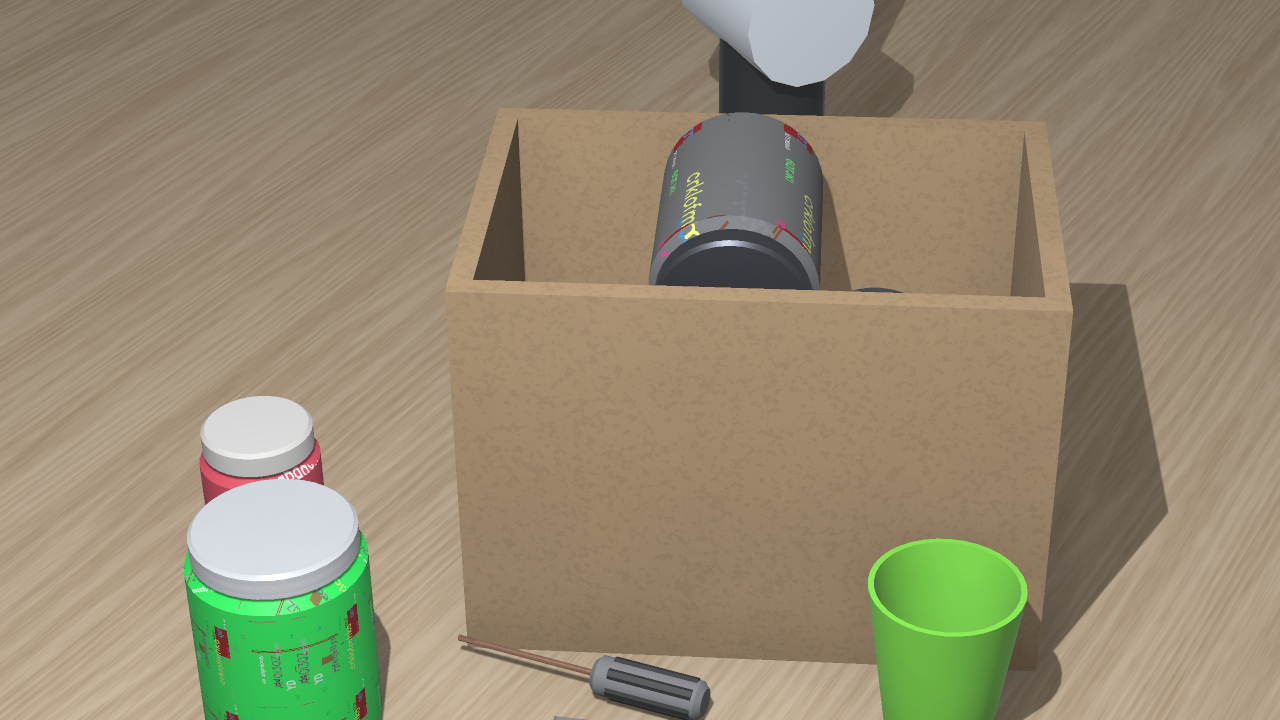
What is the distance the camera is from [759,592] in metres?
1.212

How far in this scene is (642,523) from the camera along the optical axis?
3.918ft

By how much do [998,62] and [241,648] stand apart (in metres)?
0.949

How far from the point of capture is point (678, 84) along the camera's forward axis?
182.4 centimetres

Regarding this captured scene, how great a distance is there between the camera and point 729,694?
3.977 ft

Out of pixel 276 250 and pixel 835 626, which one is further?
pixel 276 250

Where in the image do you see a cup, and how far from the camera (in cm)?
[944, 603], 118.9 cm

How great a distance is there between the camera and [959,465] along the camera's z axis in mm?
1159

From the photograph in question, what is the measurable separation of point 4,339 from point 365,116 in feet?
1.236

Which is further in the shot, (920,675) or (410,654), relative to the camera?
(410,654)

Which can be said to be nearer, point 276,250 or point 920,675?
point 920,675

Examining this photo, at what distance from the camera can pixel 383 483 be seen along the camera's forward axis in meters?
1.375

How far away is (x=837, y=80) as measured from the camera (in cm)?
182.7

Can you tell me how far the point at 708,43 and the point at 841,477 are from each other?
78.6 cm

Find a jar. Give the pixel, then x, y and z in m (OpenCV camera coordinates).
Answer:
[740, 208], at (0.050, -0.075, 1.160)

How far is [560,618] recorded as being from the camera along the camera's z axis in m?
1.232

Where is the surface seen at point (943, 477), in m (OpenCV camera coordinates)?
(0.151, 0.058, 1.164)

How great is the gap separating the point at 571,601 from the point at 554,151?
0.827 feet

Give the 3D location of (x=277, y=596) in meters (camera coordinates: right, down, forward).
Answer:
(-0.171, 0.112, 1.104)
